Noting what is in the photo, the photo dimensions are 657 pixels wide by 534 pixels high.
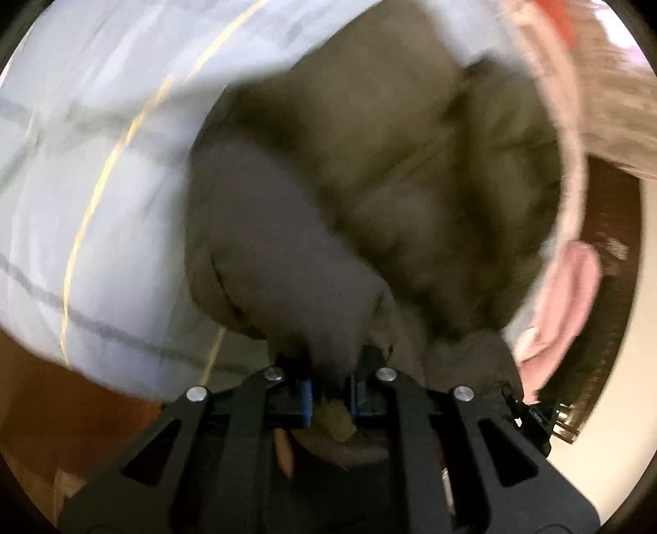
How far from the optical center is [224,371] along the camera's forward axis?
226 millimetres

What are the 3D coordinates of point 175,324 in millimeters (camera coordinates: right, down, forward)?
(-141, 57, 195)

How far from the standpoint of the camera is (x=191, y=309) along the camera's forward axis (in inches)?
7.81

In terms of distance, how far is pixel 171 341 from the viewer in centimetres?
19.5

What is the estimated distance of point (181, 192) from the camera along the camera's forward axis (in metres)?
0.175

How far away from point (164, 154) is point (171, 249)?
8.0 cm

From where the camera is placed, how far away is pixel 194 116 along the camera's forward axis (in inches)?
6.32

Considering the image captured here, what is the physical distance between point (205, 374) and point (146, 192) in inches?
7.10

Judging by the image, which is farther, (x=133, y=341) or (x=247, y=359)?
(x=247, y=359)

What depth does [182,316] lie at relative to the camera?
0.645 feet

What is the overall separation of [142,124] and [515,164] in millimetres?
326

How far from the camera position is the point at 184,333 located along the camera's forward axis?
0.200m

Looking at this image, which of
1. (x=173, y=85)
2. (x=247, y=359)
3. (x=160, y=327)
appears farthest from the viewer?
(x=247, y=359)

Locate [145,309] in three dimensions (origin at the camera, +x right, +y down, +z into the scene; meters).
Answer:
(-0.164, 0.042, 0.179)

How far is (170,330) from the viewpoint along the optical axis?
0.193 m

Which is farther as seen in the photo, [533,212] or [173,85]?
[533,212]

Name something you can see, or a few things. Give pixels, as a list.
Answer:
- olive padded jacket (369, 197)
- pale bedspread (102, 164)
- pink cloth (571, 287)
